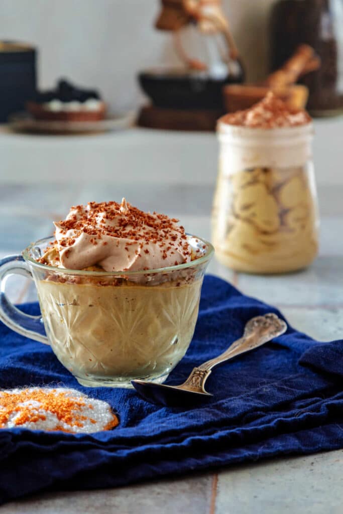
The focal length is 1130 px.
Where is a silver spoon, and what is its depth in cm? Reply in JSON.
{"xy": [202, 373], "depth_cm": 61.0}
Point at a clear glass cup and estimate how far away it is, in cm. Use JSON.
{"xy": [265, 199], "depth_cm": 76.9}
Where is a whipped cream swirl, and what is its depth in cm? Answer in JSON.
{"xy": [120, 238], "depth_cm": 59.5}
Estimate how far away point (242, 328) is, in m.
0.67
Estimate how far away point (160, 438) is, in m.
0.56
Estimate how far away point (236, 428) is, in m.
0.57
